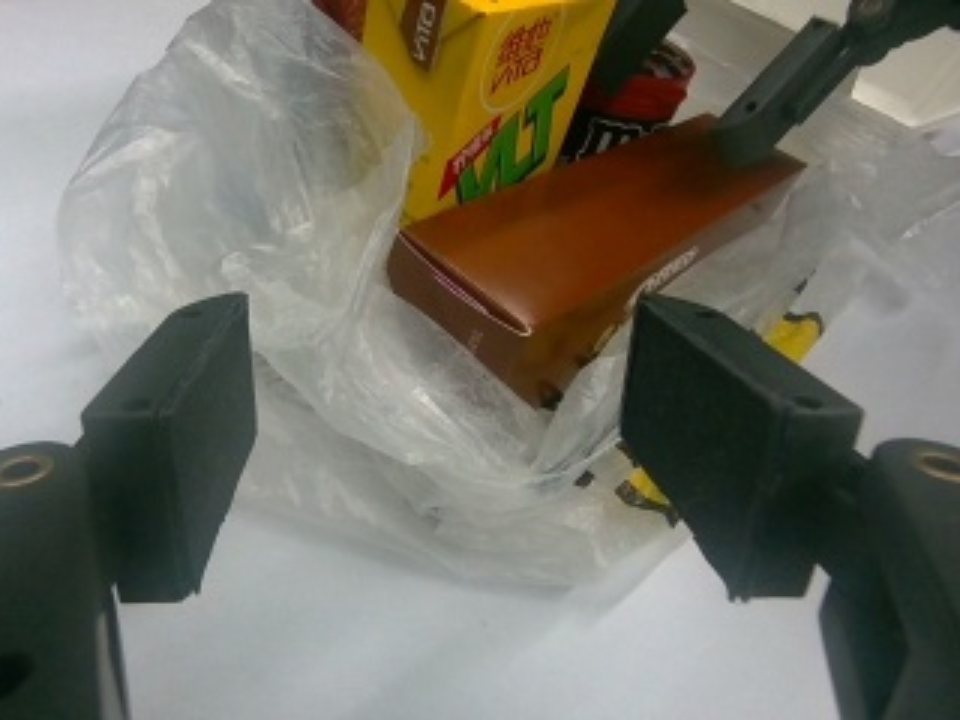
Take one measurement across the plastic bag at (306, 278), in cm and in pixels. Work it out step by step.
Real size ≈ 19.4 cm
Endpoints: (129, 87), (585, 577)
Apparent size = sqrt((585 - 129)^2 + (577 - 87)^2) = 669 px
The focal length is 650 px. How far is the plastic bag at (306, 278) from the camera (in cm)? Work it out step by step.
Distance from the camera = focal length * real size / apparent size = 650 * 19.4 / 669 = 18.8 cm
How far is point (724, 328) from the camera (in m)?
0.092
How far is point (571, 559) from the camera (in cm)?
17.2
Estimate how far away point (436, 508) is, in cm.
16.6
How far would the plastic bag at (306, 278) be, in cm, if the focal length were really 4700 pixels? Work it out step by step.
Distance from the camera = focal length * real size / apparent size = 4700 * 19.4 / 669 = 136.3 cm
